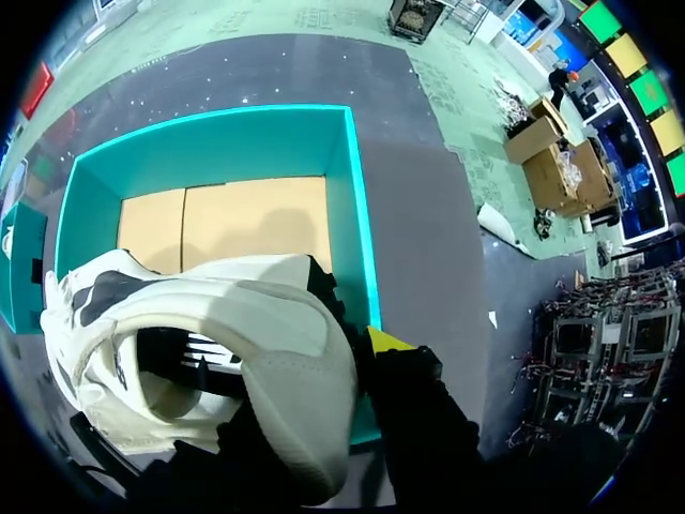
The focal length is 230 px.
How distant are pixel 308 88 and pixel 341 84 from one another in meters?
0.222

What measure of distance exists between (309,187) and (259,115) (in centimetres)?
14.0

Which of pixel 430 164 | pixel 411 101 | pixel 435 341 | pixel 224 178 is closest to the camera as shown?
pixel 224 178

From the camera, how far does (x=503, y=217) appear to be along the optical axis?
1.317 metres

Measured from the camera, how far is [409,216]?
1.120ft

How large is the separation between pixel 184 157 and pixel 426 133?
1.524 metres

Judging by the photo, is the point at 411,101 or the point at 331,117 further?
the point at 411,101

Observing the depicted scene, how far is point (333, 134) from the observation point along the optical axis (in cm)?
22.3

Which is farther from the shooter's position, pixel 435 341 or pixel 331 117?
pixel 435 341

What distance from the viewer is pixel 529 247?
1.433 meters

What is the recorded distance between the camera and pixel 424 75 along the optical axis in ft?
5.135

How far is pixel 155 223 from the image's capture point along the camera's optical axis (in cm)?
24.4

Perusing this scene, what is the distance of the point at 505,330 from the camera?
48.84 inches

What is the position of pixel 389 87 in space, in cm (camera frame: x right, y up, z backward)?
(28.7, 109.2, -126.2)

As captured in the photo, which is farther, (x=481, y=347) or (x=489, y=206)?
(x=489, y=206)

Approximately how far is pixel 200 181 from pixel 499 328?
5.599 feet

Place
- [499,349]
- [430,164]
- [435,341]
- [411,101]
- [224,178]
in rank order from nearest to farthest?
[224,178], [435,341], [430,164], [499,349], [411,101]

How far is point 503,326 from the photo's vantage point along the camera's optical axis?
4.071 ft

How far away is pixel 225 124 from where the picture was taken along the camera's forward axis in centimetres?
17.4

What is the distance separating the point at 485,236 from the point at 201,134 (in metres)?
1.580

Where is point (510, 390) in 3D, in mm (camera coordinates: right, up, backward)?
(1281, -1133, -1163)

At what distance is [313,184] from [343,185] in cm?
11.0

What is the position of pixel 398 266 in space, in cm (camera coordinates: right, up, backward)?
(7.4, -2.8, -32.2)
